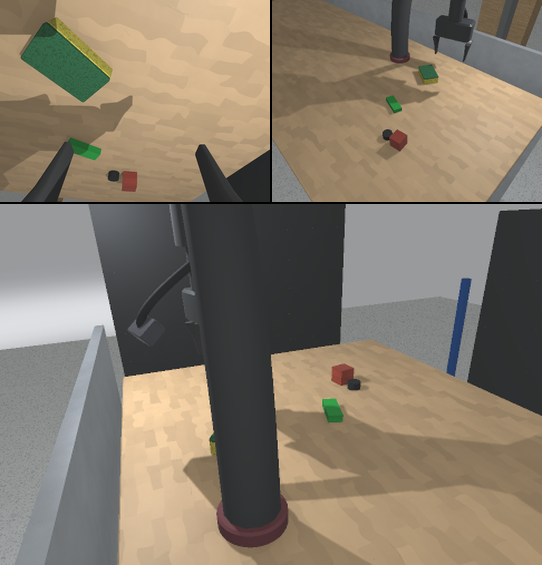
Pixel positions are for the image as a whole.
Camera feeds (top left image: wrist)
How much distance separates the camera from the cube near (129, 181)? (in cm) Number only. 37.8
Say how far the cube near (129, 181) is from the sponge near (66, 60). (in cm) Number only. 33.1
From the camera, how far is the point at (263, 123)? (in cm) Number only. 27.2
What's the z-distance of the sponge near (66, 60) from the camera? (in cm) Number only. 17.0
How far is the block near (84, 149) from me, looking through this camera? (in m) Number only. 0.311
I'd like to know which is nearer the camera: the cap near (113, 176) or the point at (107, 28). point at (107, 28)
